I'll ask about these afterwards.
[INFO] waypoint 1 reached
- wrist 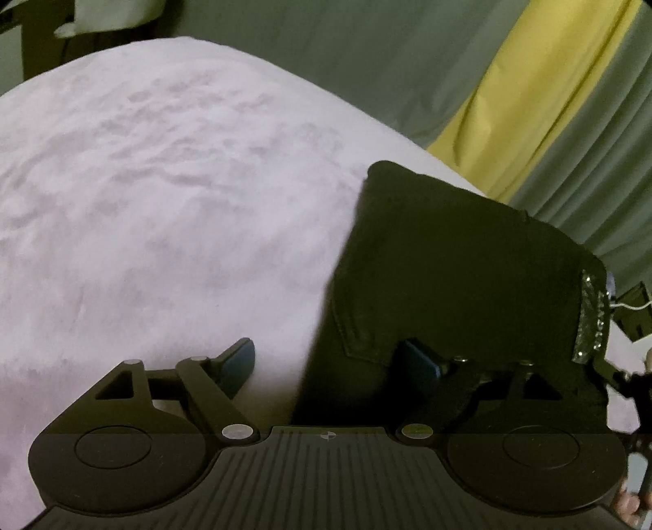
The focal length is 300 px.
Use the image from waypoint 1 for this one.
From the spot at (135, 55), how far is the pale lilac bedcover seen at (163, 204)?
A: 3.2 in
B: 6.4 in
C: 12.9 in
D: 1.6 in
C
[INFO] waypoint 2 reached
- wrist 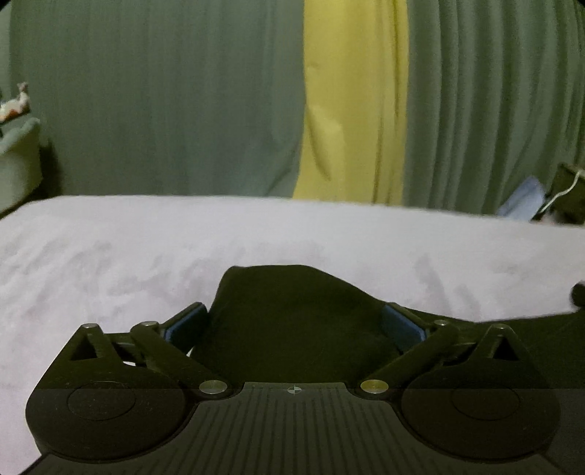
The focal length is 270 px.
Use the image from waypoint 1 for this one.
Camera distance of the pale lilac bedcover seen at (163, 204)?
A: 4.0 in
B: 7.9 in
B
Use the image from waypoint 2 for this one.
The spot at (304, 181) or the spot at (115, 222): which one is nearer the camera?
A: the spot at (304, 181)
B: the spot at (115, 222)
B
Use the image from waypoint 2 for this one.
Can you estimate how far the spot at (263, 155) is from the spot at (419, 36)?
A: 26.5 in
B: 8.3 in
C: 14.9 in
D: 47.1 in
A
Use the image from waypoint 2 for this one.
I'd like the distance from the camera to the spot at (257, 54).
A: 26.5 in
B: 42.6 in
A
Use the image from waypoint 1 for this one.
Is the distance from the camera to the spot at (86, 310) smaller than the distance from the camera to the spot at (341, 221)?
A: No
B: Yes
B
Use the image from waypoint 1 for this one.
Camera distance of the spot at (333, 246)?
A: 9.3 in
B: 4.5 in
A
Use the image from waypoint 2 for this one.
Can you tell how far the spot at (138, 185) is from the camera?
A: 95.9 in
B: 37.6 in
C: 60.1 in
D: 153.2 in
B
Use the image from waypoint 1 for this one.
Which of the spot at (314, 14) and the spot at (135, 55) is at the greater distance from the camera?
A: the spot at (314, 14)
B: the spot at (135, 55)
A
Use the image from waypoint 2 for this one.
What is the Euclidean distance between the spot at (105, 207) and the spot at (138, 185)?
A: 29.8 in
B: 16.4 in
A
